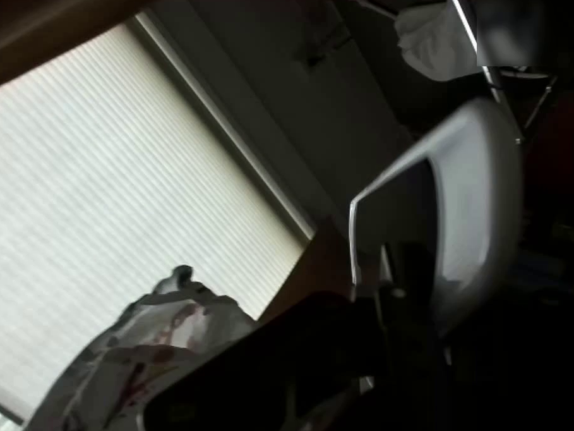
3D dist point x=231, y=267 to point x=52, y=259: 0.54 metres
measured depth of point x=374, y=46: 1.32 metres
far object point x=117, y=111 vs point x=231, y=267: Point x=231, y=267
